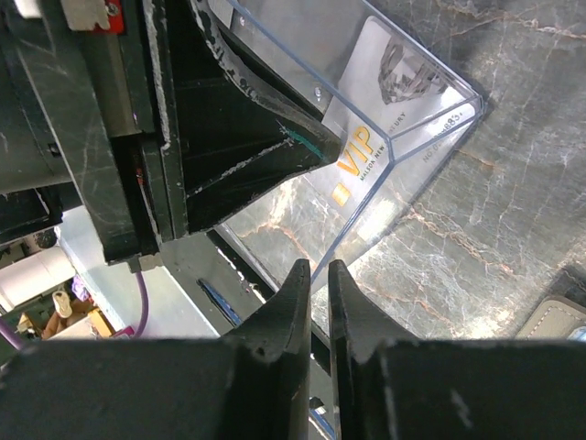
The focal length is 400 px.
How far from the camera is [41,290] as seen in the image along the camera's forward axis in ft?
2.85

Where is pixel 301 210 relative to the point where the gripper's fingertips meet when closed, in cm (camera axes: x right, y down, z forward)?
(-0.5, -2.4, 9.0)

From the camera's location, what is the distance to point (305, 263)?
0.14 m

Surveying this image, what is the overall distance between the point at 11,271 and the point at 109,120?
2.946ft

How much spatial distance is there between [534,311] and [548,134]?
0.07 m

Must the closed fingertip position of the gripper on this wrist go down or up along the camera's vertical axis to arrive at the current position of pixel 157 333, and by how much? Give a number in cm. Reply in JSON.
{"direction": "down", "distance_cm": 15.1}

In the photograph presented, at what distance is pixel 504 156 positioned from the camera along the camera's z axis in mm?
139

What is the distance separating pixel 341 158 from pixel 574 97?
104mm

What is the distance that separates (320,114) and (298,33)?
4.1cm

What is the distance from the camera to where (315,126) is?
0.15 m

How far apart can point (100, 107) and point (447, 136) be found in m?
0.12

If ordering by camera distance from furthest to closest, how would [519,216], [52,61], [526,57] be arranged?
1. [519,216]
2. [526,57]
3. [52,61]

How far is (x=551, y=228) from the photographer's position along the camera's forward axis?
0.14 meters

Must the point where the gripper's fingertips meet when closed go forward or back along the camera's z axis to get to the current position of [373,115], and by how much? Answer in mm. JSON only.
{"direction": "forward", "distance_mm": 25}

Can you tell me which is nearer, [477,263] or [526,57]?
[526,57]

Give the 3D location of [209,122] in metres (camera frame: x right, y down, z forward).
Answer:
(-0.026, -0.031, 0.129)

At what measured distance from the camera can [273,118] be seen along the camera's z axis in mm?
140

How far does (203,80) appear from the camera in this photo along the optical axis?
113 millimetres

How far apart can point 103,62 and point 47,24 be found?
1.6 cm

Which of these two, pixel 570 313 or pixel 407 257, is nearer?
pixel 570 313

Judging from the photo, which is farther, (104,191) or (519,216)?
(519,216)

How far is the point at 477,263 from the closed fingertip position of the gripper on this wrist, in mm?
71

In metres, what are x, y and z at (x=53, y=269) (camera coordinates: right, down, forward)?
(-0.501, 0.105, 0.871)

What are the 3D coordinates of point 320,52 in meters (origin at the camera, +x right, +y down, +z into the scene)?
(0.013, -0.077, 0.181)

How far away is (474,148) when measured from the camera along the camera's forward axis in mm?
146

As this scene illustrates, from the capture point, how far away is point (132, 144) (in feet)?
0.37

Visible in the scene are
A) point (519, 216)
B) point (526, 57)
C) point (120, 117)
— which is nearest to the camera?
point (120, 117)
